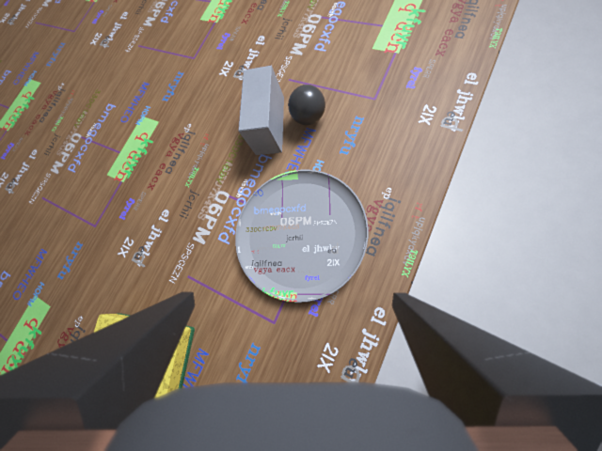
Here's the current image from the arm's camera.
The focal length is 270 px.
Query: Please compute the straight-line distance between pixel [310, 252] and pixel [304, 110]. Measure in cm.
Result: About 14.2 cm.
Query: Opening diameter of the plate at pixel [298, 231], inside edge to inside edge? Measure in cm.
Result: About 13.0 cm.
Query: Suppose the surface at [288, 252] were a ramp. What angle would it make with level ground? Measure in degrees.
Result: About 0°.
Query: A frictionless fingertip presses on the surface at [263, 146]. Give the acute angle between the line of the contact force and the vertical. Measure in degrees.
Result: About 90°.
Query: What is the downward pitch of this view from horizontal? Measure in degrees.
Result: About 70°.
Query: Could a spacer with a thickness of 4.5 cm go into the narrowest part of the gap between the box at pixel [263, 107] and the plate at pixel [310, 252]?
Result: Nope.
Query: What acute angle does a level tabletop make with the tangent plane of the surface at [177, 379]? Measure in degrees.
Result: About 89°.
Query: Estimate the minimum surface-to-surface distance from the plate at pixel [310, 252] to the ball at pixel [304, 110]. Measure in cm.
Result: About 5.1 cm.
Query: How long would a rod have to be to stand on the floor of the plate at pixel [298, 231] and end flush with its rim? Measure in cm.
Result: About 0.7 cm.
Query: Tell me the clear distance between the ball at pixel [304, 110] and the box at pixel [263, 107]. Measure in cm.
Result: About 1.2 cm.
